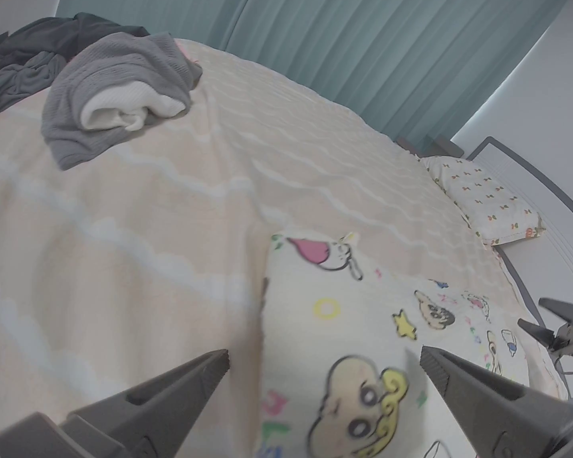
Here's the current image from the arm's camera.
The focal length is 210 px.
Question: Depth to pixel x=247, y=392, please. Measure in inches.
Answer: 3 inches

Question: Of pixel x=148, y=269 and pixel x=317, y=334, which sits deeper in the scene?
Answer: pixel x=148, y=269

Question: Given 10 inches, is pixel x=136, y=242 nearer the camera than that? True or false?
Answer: true

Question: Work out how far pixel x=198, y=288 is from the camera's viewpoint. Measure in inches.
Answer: 5 inches

